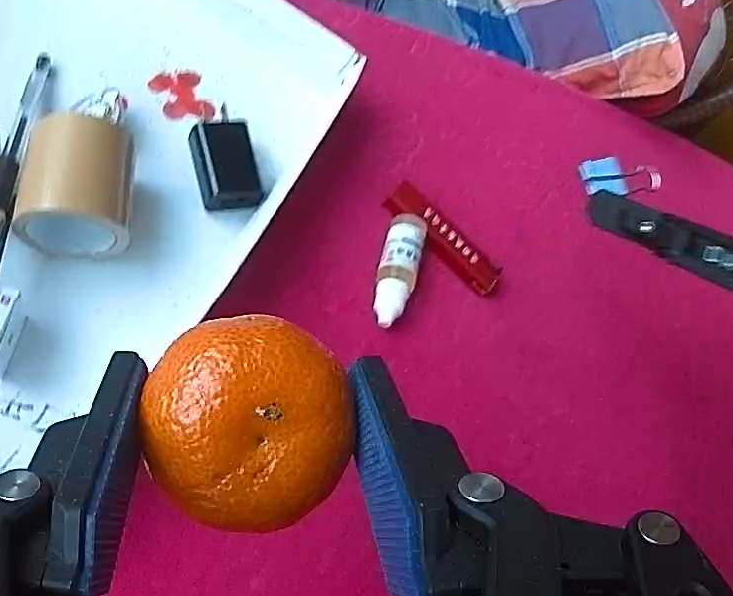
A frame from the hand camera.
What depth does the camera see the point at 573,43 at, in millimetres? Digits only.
478
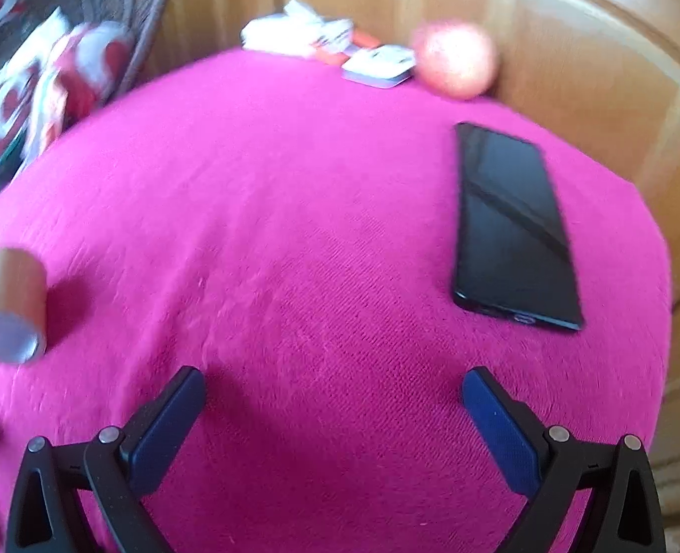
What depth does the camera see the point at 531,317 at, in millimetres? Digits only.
124
